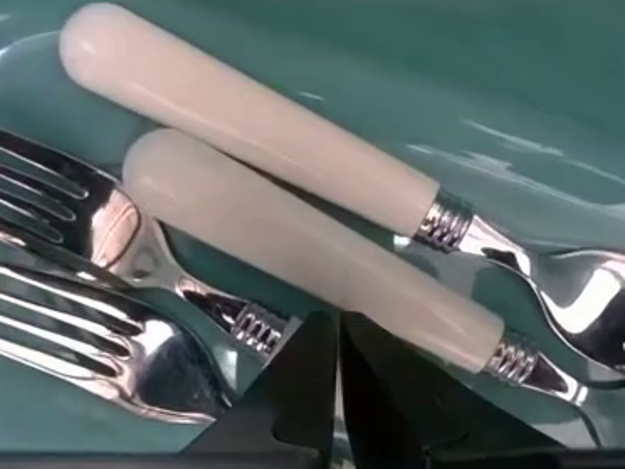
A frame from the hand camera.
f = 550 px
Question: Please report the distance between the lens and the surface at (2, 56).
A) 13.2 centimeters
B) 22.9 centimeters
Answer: A

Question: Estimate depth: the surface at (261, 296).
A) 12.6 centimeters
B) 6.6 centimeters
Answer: A

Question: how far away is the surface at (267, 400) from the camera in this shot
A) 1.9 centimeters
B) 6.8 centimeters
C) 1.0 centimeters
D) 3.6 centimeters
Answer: B

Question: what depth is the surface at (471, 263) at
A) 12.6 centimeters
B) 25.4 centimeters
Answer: A

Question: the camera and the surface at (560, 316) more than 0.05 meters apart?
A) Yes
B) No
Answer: A

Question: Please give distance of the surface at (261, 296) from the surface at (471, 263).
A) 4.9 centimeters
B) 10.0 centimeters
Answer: A

